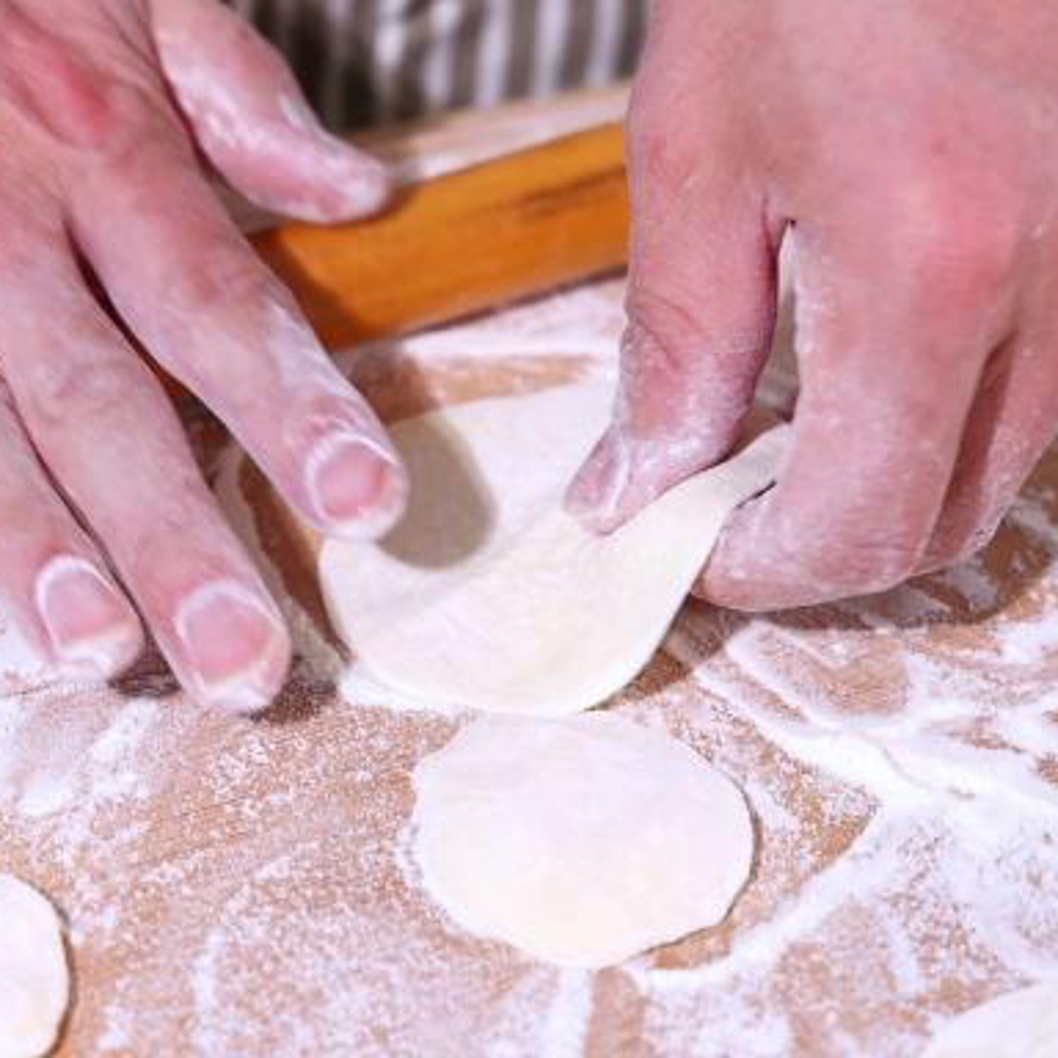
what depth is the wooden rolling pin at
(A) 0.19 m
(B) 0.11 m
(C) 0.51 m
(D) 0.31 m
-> C
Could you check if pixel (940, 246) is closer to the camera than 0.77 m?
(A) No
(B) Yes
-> B
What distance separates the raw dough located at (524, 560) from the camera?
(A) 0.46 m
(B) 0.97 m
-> A
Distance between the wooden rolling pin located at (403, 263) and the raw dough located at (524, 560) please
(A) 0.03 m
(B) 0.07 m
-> B
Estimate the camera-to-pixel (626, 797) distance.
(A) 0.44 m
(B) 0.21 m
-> A
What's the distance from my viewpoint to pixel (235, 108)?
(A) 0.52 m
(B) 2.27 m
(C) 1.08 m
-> A
